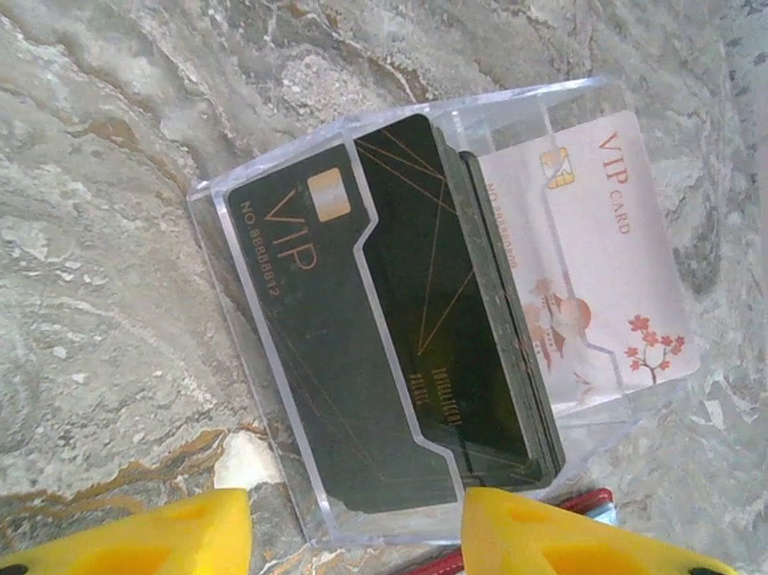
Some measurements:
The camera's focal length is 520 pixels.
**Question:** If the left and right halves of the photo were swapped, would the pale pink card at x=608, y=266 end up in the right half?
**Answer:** no

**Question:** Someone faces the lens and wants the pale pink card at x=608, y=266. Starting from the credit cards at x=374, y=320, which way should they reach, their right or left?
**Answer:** left

